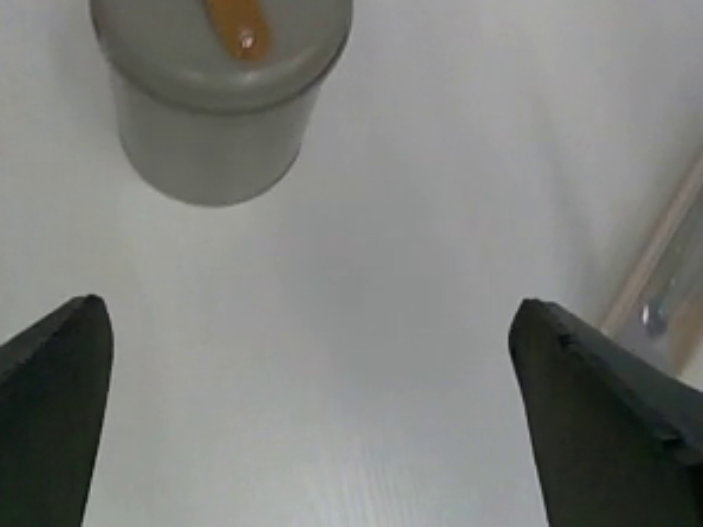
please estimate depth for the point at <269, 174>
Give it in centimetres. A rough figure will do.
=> 48 cm
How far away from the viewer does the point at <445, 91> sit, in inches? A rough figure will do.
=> 22 in
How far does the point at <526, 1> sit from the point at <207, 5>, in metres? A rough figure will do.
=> 0.28 m
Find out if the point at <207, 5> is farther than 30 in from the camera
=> no
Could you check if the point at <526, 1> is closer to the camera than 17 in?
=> no
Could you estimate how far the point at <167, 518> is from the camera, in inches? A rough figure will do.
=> 19 in
